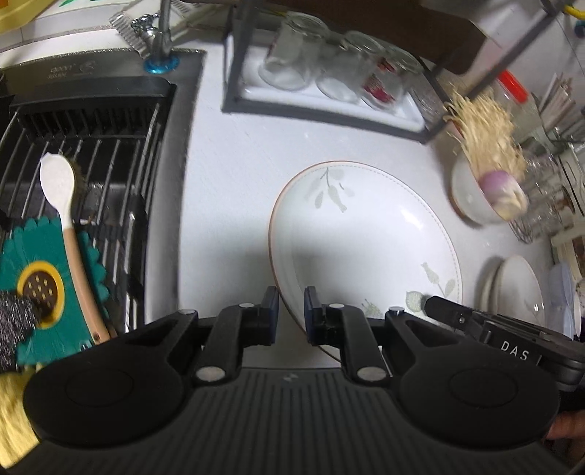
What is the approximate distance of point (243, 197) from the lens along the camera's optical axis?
0.23 m

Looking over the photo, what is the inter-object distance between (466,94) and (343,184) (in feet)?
0.75

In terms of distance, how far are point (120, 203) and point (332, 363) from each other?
0.27 m

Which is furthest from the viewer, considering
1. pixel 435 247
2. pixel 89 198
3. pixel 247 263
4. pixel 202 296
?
pixel 89 198

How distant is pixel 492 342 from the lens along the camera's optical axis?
0.13 meters

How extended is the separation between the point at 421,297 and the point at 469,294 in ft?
0.42

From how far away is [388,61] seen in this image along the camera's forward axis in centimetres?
28.6

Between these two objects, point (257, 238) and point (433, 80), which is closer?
point (257, 238)

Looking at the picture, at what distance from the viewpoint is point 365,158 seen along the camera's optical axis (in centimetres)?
30.0

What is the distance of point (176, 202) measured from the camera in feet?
0.68

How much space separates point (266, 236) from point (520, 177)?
0.37 m

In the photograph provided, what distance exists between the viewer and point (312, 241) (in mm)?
212

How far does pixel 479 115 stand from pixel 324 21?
0.696ft

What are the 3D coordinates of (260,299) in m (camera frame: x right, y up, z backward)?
(-0.024, -0.053, -0.202)

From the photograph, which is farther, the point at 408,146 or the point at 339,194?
the point at 408,146

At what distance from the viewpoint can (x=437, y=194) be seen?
1.071ft

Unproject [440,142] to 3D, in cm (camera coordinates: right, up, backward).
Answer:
(24.4, 14.4, -38.6)

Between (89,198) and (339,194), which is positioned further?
(89,198)

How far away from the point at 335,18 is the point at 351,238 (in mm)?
250

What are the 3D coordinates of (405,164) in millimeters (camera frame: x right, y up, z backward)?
(146, 83, -324)

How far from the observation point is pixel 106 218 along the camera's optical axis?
25.4 cm

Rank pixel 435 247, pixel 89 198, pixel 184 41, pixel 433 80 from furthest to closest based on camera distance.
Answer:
pixel 433 80 → pixel 184 41 → pixel 89 198 → pixel 435 247

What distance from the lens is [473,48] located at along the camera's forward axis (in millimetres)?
269
